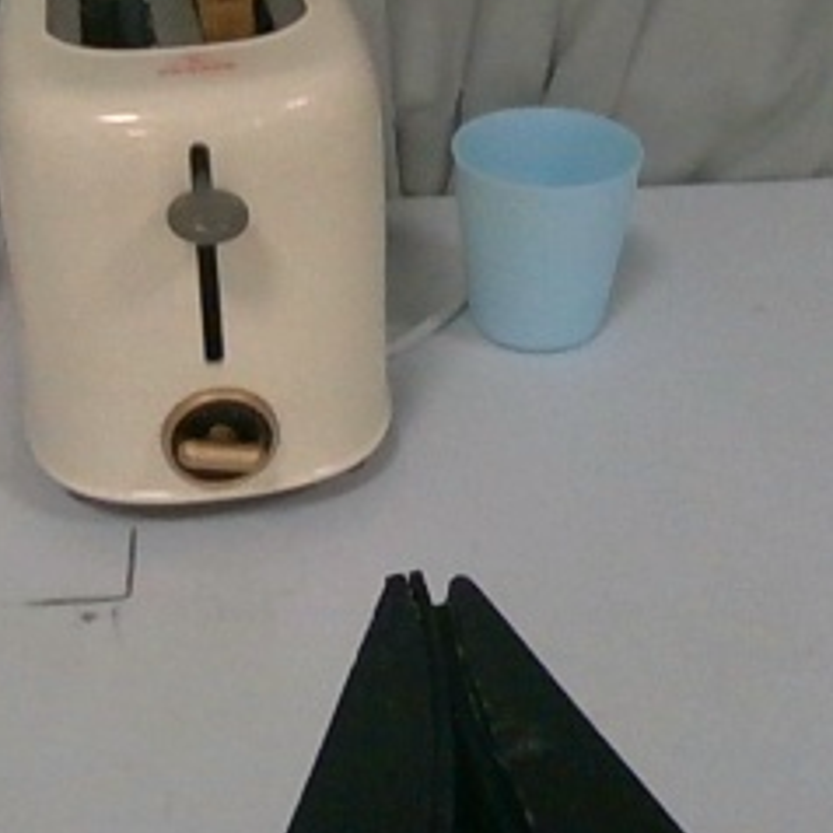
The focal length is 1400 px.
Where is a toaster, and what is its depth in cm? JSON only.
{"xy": [183, 183], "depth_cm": 41.9}
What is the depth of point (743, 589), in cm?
45.9
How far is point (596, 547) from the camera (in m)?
0.478
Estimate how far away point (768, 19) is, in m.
0.638
